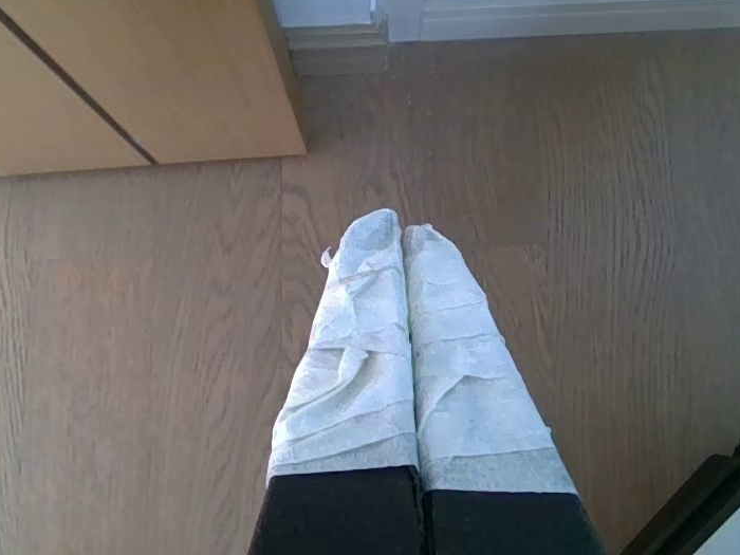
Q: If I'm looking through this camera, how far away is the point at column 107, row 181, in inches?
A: 28.0 in
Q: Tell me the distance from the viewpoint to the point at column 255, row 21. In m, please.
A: 0.447 m
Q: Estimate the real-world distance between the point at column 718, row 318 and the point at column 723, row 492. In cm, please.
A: 30.2 cm
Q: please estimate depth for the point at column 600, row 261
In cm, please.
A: 70.6 cm
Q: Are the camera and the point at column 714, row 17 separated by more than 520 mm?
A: yes
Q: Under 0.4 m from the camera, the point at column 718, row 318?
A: no
